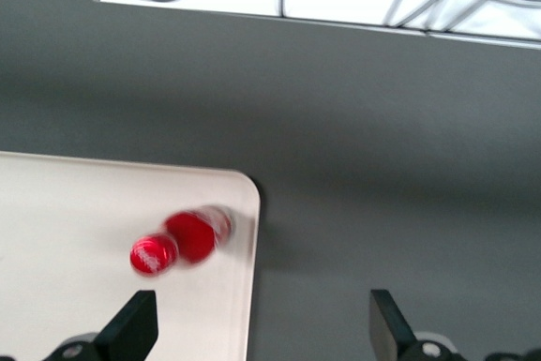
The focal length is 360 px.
How far should the end effector advance along its axis to be level with the tray located at <63, 230>? Answer in centimeters. -> 27.8cm.
In this wrist-cam shot, is the tray located at <63, 230> on the left or the right side of the fingers? -> Left.
